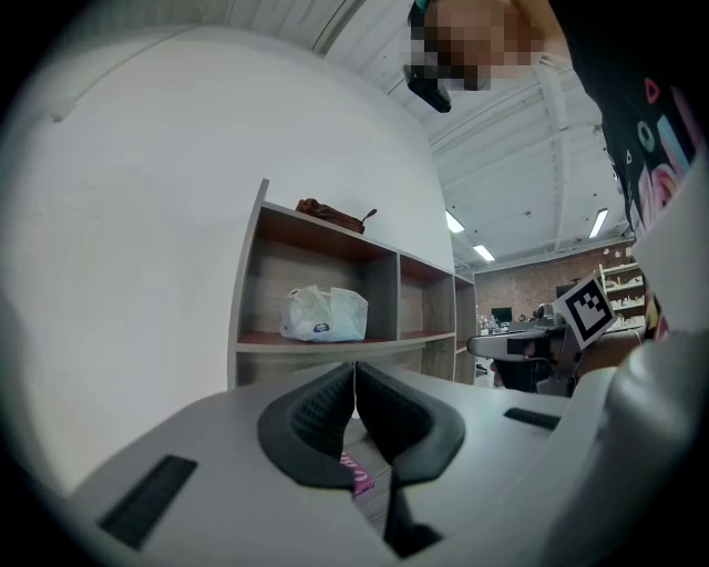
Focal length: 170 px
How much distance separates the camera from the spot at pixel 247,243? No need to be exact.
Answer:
Somewhere near 21 centimeters.
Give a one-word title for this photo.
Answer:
Shelving
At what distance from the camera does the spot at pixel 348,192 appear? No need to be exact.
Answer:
Roughly 51 centimeters from the viewpoint.
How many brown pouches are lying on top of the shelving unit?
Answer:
There is one brown pouch on top of the shelving unit.
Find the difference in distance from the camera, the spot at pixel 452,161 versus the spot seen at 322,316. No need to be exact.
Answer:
129 centimeters, approximately.
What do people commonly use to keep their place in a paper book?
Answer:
A bookmark
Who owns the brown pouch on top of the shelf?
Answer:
I can't tell from the photo who owns the brown pouch.
